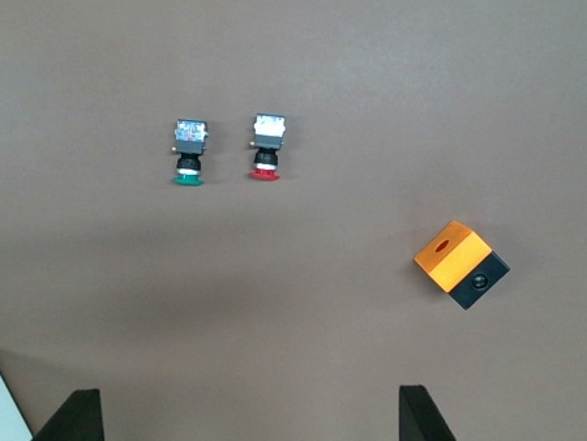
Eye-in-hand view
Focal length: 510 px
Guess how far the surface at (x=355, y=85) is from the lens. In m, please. 0.623 metres
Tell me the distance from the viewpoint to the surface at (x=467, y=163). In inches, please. 25.2 inches
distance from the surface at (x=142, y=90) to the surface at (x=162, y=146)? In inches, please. 2.9 inches
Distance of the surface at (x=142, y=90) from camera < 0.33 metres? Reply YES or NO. NO
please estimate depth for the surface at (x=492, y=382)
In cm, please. 69.4 centimetres
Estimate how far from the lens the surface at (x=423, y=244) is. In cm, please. 65.8 centimetres
